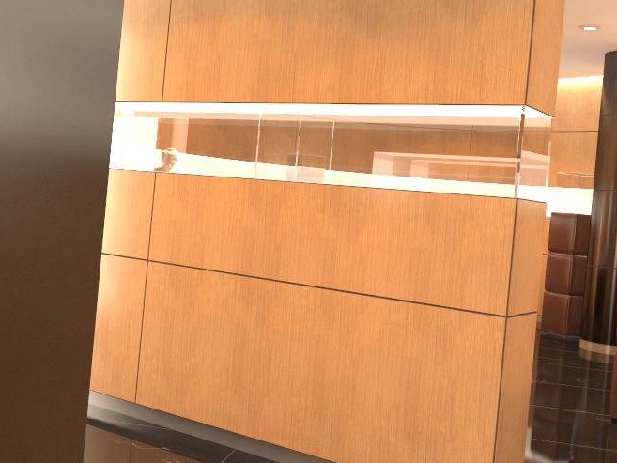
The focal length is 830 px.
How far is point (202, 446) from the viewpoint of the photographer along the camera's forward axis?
4485 mm

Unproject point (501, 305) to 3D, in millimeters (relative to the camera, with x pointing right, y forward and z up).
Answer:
(835, 3652, -321)

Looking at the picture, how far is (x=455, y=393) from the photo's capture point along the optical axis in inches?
148

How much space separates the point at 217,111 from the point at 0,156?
3.91m

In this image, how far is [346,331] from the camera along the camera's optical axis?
13.4 feet

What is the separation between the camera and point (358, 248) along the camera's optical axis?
13.3 ft

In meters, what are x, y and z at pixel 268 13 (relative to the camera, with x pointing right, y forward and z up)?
(-0.21, 4.37, 1.16)

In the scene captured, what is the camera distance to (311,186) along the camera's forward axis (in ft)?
13.8

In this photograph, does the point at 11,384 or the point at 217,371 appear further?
the point at 217,371

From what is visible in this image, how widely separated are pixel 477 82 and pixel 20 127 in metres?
3.23

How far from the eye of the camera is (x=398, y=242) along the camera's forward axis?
3928mm

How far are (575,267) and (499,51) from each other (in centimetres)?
691

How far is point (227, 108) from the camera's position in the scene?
4.51 m

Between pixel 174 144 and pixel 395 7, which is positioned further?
pixel 174 144

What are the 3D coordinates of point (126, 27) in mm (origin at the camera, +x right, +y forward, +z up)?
(-1098, 4952, 1228)

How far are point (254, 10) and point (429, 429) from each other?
2.32m

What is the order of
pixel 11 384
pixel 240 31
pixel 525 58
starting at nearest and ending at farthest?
pixel 11 384
pixel 525 58
pixel 240 31

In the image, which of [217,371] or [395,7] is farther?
[217,371]

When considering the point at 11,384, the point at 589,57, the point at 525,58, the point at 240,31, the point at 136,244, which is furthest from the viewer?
the point at 589,57

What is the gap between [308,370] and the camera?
419 centimetres

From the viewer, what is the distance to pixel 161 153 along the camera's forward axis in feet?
15.7

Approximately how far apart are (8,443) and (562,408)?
601 cm

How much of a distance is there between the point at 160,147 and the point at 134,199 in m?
0.35
